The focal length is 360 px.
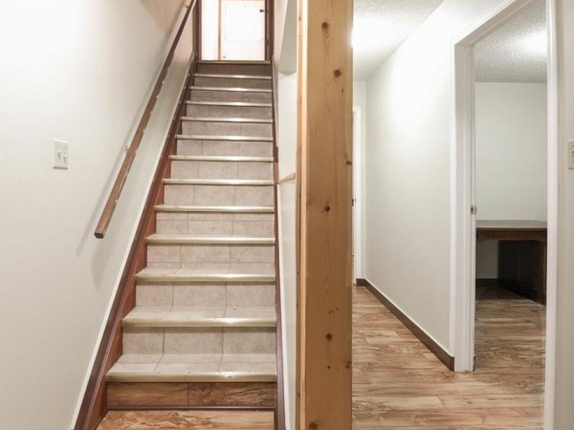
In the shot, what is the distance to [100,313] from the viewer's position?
175 cm

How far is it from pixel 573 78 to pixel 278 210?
5.07 ft

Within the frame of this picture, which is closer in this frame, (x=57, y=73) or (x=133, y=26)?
(x=57, y=73)

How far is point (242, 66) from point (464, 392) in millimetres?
3836

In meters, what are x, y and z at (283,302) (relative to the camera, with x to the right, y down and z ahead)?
(-0.02, 0.44, 1.86)

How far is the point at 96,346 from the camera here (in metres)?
1.71

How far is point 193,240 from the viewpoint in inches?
89.1

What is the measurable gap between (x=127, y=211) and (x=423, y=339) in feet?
7.20

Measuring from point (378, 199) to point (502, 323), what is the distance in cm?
152

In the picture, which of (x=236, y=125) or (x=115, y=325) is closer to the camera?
(x=115, y=325)

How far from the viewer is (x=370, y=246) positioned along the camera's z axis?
4115 mm

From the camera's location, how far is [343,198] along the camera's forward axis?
3.20 ft

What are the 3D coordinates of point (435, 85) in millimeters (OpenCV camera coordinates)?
(1014, -892, 2487)

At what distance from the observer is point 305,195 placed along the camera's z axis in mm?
969

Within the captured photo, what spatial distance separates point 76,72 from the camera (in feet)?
4.74

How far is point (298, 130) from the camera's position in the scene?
1.13 metres

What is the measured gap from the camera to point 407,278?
120 inches

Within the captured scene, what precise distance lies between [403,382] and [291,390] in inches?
37.5

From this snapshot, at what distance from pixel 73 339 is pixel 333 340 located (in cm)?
115

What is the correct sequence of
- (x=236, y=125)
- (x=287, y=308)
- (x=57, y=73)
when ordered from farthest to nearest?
(x=236, y=125) → (x=287, y=308) → (x=57, y=73)

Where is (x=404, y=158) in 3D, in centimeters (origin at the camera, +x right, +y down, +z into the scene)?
(98, -49, 308)

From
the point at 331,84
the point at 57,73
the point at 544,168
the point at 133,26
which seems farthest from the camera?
the point at 544,168

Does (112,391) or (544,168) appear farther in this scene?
(544,168)
